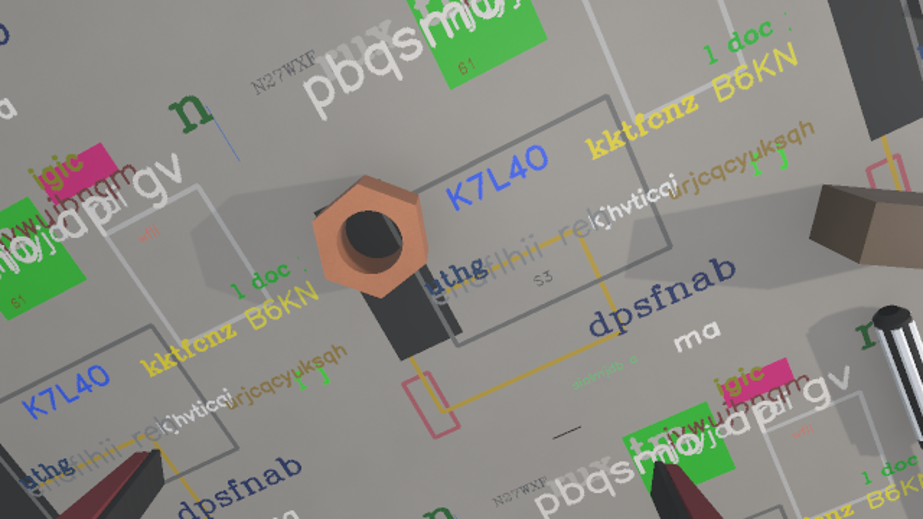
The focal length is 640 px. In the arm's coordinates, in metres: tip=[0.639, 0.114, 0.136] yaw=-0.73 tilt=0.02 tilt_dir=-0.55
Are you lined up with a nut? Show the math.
Nut: pixel (352, 261)
Going straight down, the gripper lands at: (431, 268)
Error right in the picture ≈ -0.030 m
Error up in the picture ≈ 0.007 m
Picture right, in the arm's axes = (cos(yaw), sin(yaw)) = (cos(-0.73), sin(-0.73)) = (0.745, -0.667)
Picture up, in the arm's axes = (-sin(yaw), cos(yaw)) = (0.667, 0.745)
Move = error right * picture right + error up * picture up = -0.030 * (0.745, -0.667) + 0.007 * (0.667, 0.745) = (-0.018, 0.025) m
New position = tip + move = (0.639, 0.114) + (-0.018, 0.025) = (0.621, 0.139) m
Distance to move = sqrt((-0.018)^2 + 0.025^2) = 0.031 m
Lined up (within 0.02 m)? 0.031 >= 0.02, so no
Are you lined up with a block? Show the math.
Block: pixel (871, 225)
Going straight down, the gripper lands at: (431, 268)
Error right in the picture ≈ 0.153 m
Error up in the picture ≈ 0.030 m
Picture right, in the arm's axes = (cos(yaw), sin(yaw)) = (cos(-0.73), sin(-0.73)) = (0.745, -0.667)
Picture up, in the arm's axes = (-sin(yaw), cos(yaw)) = (0.667, 0.745)
Move = error right * picture right + error up * picture up = 0.153 * (0.745, -0.667) + 0.030 * (0.667, 0.745) = (0.134, -0.080) m
New position = tip + move = (0.639, 0.114) + (0.134, -0.080) = (0.773, 0.034) m
Distance to move = sqrt(0.134^2 + (-0.080)^2) = 0.156 m
Lined up (within 0.02 m)? 0.156 >= 0.02, so no
